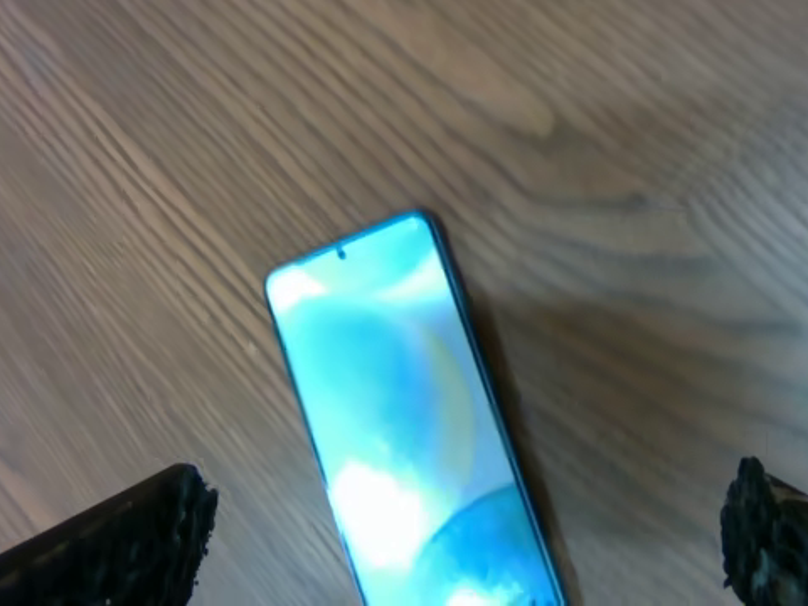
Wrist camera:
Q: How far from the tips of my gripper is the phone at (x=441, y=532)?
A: Around 4.2 in
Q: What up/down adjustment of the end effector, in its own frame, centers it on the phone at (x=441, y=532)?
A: 3.3 in down
